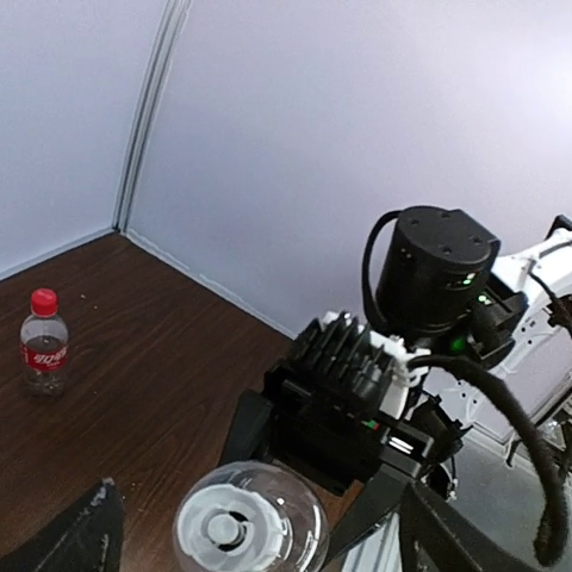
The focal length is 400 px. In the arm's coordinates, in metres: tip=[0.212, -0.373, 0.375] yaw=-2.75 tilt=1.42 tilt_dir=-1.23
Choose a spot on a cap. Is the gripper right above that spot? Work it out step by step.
Cap: pixel (223, 528)
Where the gripper would land: (235, 537)
Error right in the image ≈ -0.003 m
Error up in the image ≈ 0.002 m
Image right, in the arm's axes = (cos(yaw), sin(yaw)) = (cos(-2.75), sin(-2.75)) = (-0.924, -0.382)
Image up, in the arm's axes = (-sin(yaw), cos(yaw)) = (0.382, -0.924)
Move = error right · image right + error up · image up = -0.003 · (-0.924, -0.382) + 0.002 · (0.382, -0.924) = (0.004, -0.001) m
New position = tip + move = (0.212, -0.373) + (0.004, -0.001) = (0.216, -0.374) m
Length of the move = √(0.004² + (-0.001)²) = 0.004 m
Lined up (within 0.02 m)? 0.004 < 0.02, so yes
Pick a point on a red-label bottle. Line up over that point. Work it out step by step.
Red-label bottle: pixel (44, 346)
Where the gripper would land: (235, 537)
Error right in the image ≈ -0.182 m
Error up in the image ≈ 0.273 m
Image right, in the arm's axes = (cos(yaw), sin(yaw)) = (cos(-2.75), sin(-2.75)) = (-0.924, -0.382)
Image up, in the arm's axes = (-sin(yaw), cos(yaw)) = (0.382, -0.924)
Move = error right · image right + error up · image up = -0.182 · (-0.924, -0.382) + 0.273 · (0.382, -0.924) = (0.272, -0.183) m
New position = tip + move = (0.212, -0.373) + (0.272, -0.183) = (0.484, -0.556) m
Length of the move = √(0.272² + (-0.183)²) = 0.328 m
Lined up before the move (within 0.02 m)? 0.328 ≥ 0.02, so no
